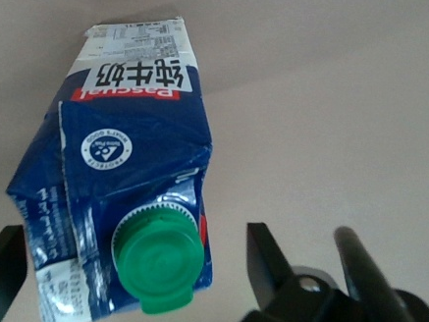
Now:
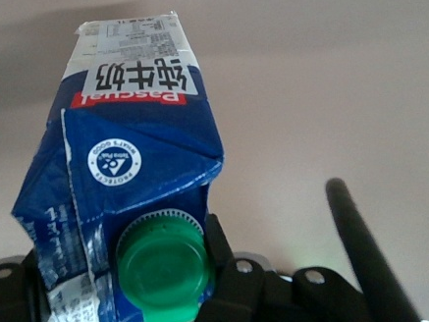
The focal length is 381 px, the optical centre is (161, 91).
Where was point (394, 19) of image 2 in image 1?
[224, 36]
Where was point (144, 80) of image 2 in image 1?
moved
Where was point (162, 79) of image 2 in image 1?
moved
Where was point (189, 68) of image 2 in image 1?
moved
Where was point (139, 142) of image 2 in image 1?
moved
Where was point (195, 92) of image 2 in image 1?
moved
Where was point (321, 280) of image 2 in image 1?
on the gripper
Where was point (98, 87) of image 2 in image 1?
moved
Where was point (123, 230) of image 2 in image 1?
moved
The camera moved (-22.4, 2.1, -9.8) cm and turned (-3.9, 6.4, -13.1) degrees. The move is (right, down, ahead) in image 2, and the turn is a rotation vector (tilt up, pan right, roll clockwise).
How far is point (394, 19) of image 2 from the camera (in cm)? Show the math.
Match in image 1: (224, 36)
Lens distortion: small
Corrected for the turn = (224, 36) rotated by (3.9, -6.4, 13.1) degrees = (195, 21)
Parallax in x = 195 − 394 = -199 px
Pixels from centre = 195 − 161 = 34 px
Depth = (focal length × move right − pixels from centre × move ahead) ÷ parallax = (381 × (-22.4) − 34 × (-9.8)) ÷ (-199) = (-8534.4 − (-333.2)) ÷ (-199) = -8201.2 ÷ (-199) = 41.2 cm
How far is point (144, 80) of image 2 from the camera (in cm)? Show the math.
Match in image 1: it moved, so can't triangulate
Depth by eye ≈ 17.4 cm
